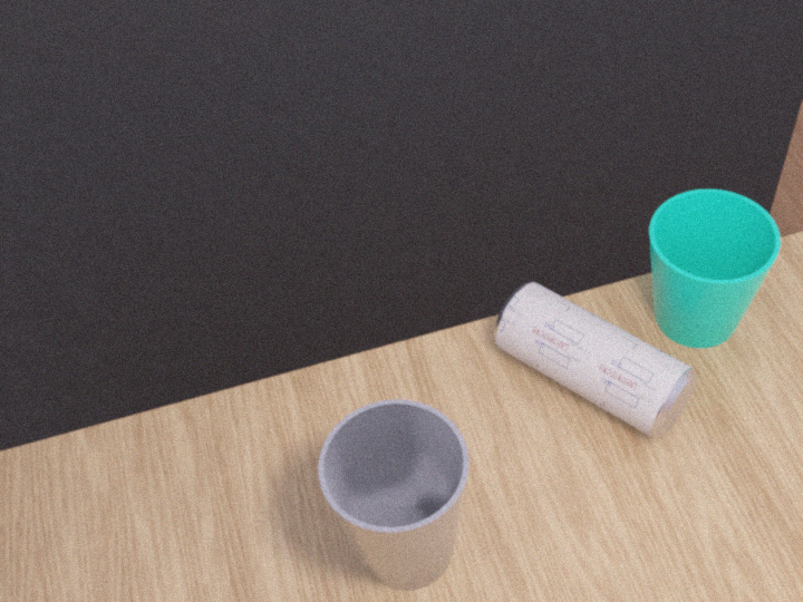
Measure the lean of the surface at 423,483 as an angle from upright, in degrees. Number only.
7
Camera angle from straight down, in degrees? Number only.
39
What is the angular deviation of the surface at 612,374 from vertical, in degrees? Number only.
51
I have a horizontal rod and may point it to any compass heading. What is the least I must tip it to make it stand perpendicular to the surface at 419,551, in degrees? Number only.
7
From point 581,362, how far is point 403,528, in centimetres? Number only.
19.6
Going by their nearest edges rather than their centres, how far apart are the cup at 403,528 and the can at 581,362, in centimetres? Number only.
11.7
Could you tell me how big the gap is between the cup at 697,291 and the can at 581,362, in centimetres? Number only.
3.2
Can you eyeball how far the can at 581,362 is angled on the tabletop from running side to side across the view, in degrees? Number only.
39
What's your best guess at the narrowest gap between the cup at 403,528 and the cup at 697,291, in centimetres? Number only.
19.1
